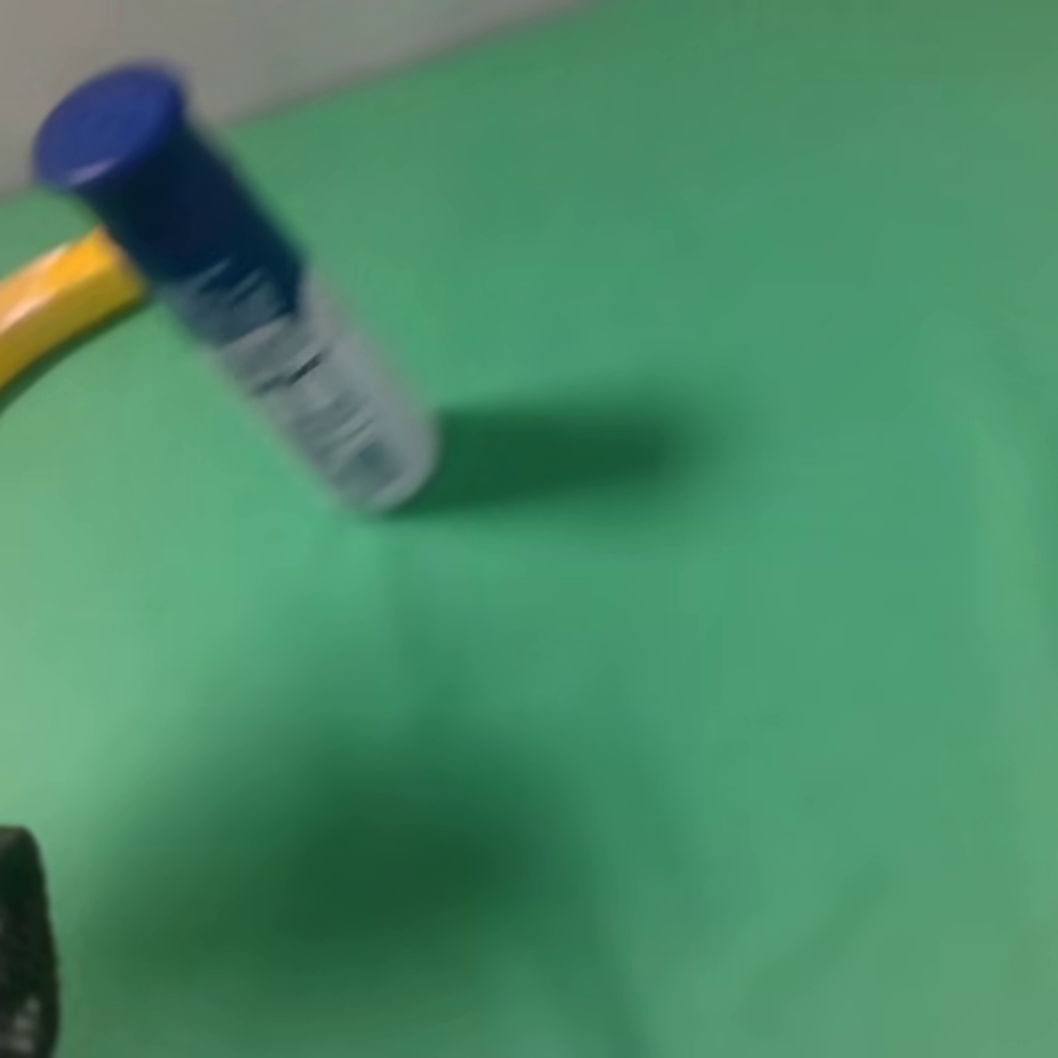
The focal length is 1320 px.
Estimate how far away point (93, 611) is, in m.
0.505
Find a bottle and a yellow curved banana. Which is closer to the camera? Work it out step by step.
Bottle: pixel (122, 144), depth: about 34.1 cm
Yellow curved banana: pixel (78, 285), depth: about 58.0 cm
Depths: 34.1 < 58.0
Answer: bottle
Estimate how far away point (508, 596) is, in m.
0.433
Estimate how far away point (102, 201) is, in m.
0.348
